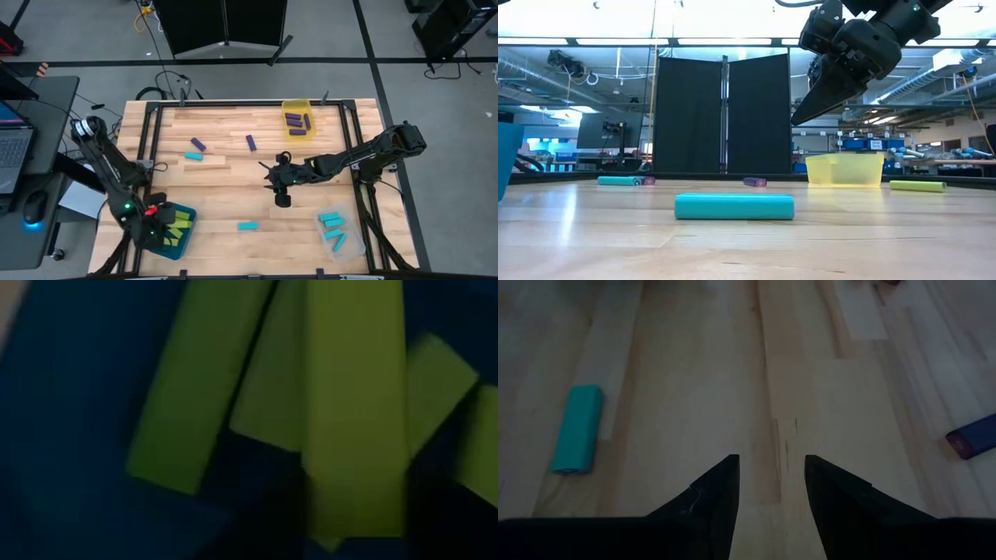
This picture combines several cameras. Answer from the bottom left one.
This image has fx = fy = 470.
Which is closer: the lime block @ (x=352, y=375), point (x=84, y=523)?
I'd say the lime block @ (x=352, y=375).
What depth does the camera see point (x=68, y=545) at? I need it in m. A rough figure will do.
Estimated at 0.17 m.
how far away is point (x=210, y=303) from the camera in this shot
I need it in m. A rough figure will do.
Roughly 0.14 m from the viewpoint.
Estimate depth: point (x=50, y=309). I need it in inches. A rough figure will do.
Point (x=50, y=309) sits about 7 in away.
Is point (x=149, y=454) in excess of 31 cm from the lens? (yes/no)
no
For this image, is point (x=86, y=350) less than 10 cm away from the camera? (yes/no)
no
